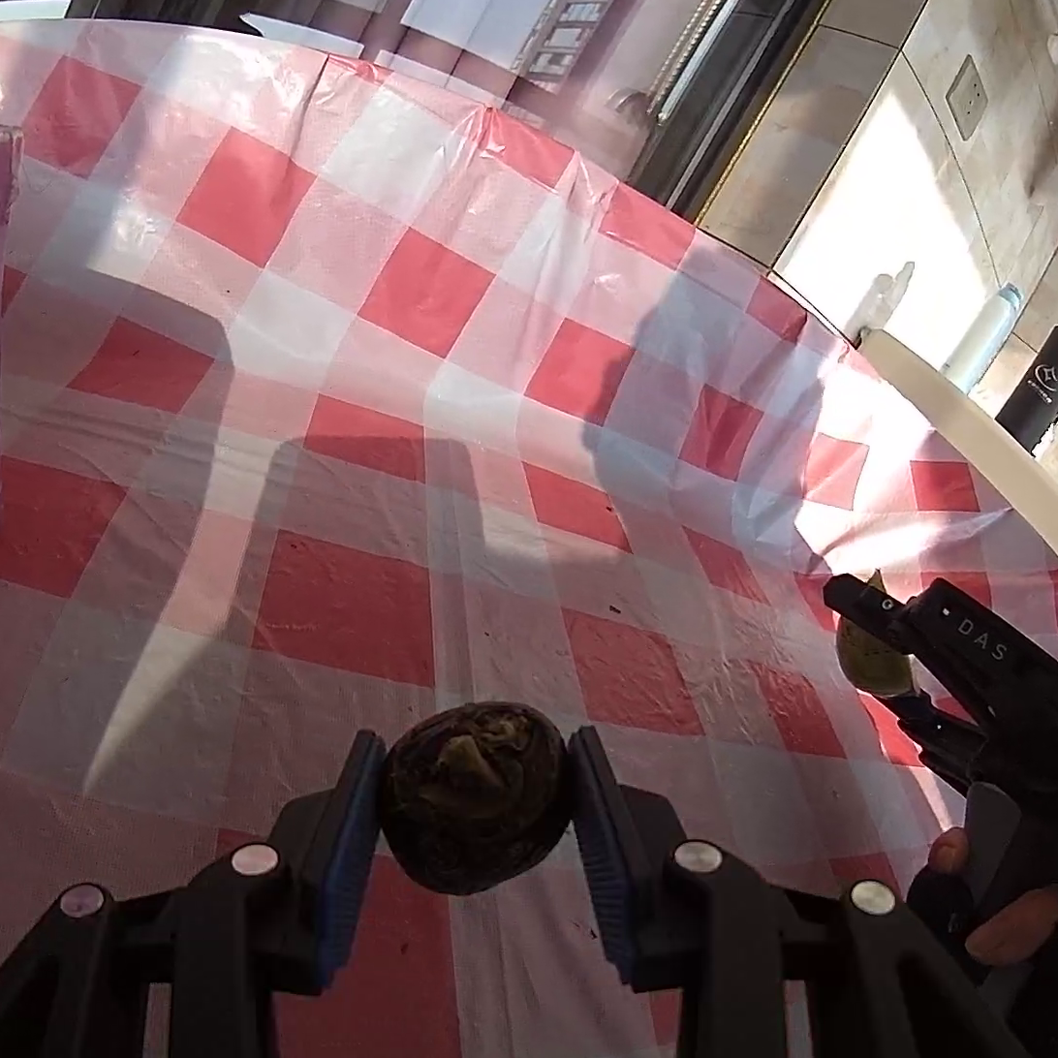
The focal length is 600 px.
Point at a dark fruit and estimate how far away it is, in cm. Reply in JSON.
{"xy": [476, 809], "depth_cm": 9.9}
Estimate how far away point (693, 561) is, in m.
0.334
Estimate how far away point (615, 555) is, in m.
0.295
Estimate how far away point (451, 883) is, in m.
0.099
